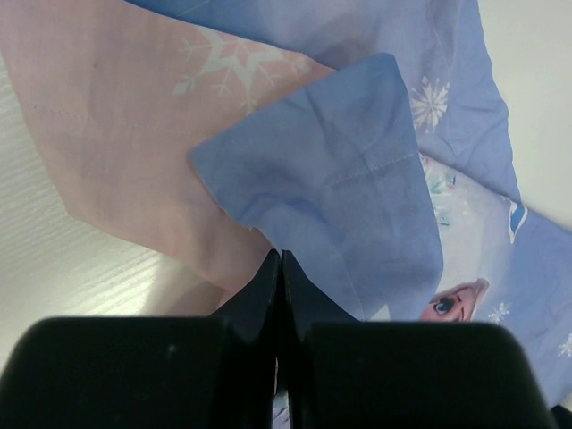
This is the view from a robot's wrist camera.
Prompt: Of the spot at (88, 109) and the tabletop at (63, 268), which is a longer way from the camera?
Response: Comparing the tabletop at (63, 268) and the spot at (88, 109), the more distant object is the tabletop at (63, 268).

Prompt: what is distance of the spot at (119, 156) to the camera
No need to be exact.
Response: Looking through the camera, the spot at (119, 156) is about 6 in away.

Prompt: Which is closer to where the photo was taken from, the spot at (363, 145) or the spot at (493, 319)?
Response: Of the spot at (493, 319) and the spot at (363, 145), the one nearer the lens is the spot at (363, 145).

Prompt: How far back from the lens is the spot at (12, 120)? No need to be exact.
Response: In camera coordinates, the spot at (12, 120) has a depth of 6 in.

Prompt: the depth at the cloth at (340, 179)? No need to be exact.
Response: From where the picture was taken, the cloth at (340, 179) is about 7 in away.

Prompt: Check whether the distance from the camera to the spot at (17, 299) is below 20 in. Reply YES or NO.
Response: YES.

